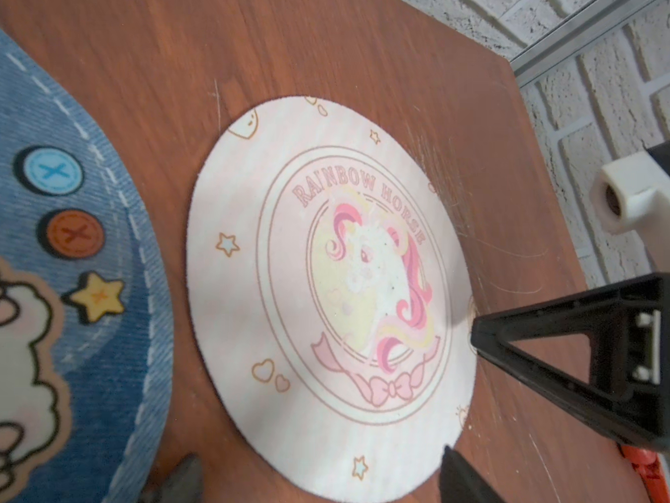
| end effector tip to the blue coaster near (10, 225) distance | 0.103 m. |
| range to the pink horse coaster near (307, 136) from gripper tips | 0.131 m. |
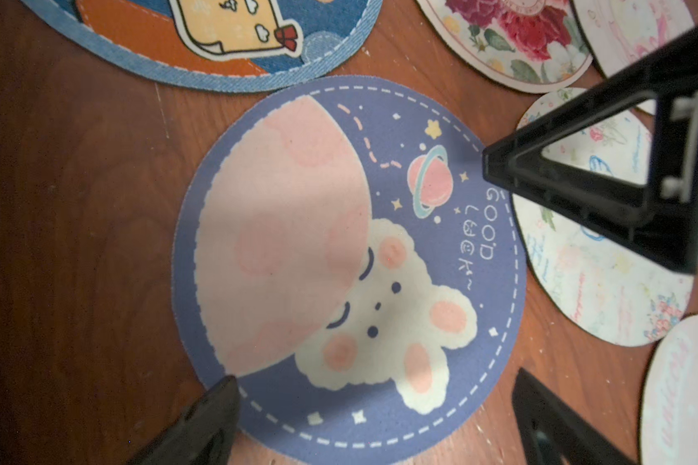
| end effector tip to the mid-frame purple coaster near (353, 247) distance | 0.059 m. |
